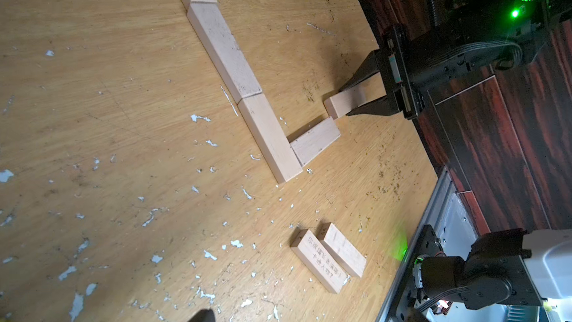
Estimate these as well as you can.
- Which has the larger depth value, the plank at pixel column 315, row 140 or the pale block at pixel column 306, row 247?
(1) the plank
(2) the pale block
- (1)
